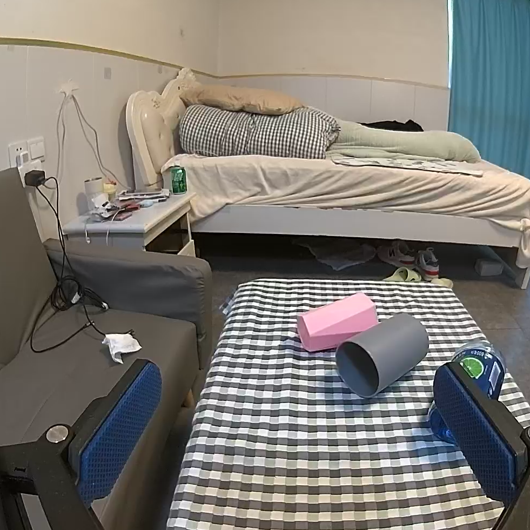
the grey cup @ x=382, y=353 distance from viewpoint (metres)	0.335
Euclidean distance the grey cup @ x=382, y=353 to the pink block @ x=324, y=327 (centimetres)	9.4
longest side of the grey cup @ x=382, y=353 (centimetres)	11.5
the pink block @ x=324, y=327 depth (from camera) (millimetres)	409
